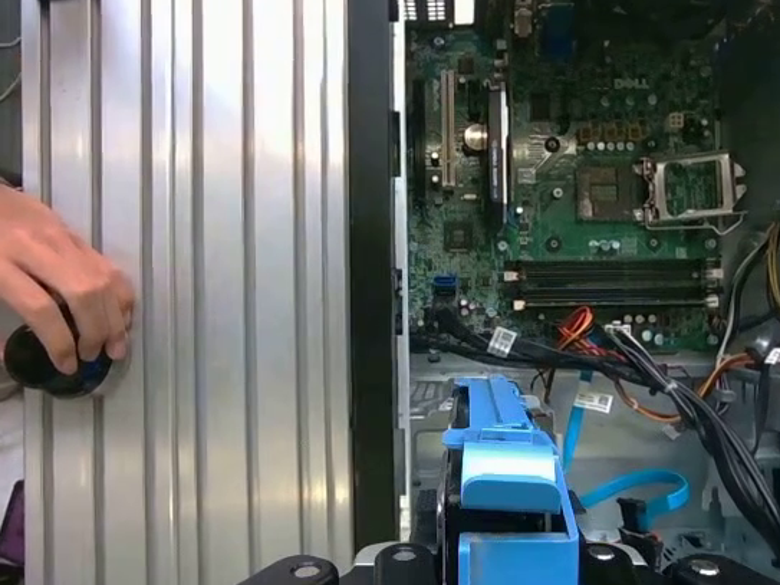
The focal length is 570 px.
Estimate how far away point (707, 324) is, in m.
0.428
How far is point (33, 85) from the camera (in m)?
0.443
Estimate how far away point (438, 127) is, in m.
0.421
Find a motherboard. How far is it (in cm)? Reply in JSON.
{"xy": [608, 121], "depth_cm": 42.9}
